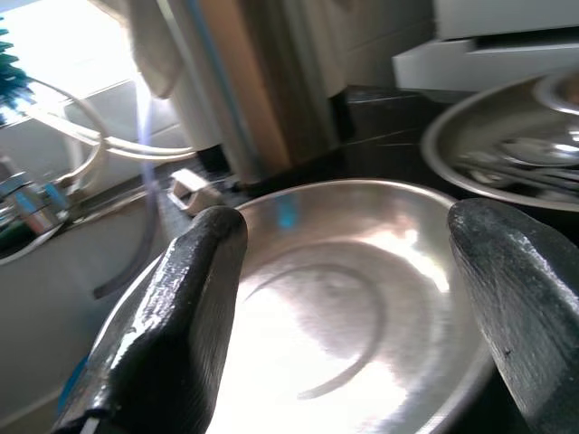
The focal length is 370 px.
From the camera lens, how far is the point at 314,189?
236mm

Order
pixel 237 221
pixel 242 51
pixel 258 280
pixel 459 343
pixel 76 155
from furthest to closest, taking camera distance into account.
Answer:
pixel 76 155, pixel 242 51, pixel 258 280, pixel 459 343, pixel 237 221

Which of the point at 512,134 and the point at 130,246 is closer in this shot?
the point at 512,134

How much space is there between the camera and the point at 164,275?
6.4cm

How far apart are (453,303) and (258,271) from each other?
0.390 feet

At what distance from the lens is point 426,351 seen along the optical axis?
152mm

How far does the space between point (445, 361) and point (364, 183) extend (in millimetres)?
109

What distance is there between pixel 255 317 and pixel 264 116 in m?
0.176

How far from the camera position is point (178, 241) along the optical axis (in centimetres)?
7.4

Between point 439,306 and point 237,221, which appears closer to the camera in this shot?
point 237,221

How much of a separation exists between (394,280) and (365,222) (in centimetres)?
4.3

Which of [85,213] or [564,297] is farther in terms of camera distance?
[85,213]

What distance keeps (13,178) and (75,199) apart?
49 mm

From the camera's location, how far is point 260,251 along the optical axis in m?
0.239

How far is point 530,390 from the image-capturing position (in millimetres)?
66

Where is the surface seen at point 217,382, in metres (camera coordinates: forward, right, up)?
(0.075, -0.015, -0.037)

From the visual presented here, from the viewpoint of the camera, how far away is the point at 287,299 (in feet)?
0.673

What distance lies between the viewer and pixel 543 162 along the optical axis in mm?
225

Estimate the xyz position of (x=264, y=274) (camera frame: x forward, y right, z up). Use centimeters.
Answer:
(23.0, -1.6, -4.0)

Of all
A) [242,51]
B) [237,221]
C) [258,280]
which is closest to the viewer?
[237,221]

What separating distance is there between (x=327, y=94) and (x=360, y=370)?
24.5 centimetres

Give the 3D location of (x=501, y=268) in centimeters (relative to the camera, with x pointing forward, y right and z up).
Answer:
(7.2, 4.4, -1.2)

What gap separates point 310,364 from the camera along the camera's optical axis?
6.49 inches
